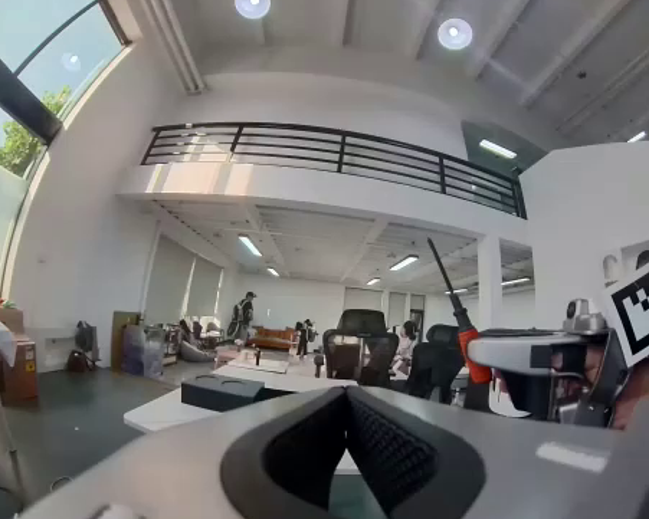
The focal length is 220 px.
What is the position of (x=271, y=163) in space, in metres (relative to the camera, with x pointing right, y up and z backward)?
(-0.762, 1.370, -2.975)

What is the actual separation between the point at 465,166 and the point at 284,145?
295.2cm

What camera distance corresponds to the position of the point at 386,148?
10.241 feet

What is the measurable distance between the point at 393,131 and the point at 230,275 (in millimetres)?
5236

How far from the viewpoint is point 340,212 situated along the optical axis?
2.795m

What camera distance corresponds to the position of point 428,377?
1.420 metres

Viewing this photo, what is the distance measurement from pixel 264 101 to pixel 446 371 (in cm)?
459.6

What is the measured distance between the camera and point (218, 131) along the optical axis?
3.038 m

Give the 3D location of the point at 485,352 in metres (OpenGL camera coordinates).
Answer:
(0.148, -0.084, -0.156)

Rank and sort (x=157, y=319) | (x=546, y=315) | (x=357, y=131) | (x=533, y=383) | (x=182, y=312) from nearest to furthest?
(x=533, y=383)
(x=546, y=315)
(x=357, y=131)
(x=157, y=319)
(x=182, y=312)

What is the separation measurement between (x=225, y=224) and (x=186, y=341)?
118.94 inches

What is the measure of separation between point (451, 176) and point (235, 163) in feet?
10.375

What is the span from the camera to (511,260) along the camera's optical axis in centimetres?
388.6

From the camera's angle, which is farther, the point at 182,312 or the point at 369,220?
the point at 182,312

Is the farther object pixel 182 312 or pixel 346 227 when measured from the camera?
pixel 182 312

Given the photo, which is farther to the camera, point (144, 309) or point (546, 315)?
point (144, 309)

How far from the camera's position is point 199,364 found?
13.758 feet

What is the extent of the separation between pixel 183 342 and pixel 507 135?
865.6 cm

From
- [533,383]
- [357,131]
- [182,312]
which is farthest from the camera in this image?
[182,312]

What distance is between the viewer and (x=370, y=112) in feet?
11.143

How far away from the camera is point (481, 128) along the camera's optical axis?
3625 millimetres

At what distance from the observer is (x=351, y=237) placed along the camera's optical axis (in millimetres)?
4132

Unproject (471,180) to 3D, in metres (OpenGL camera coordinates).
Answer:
(2.445, 1.407, -3.135)
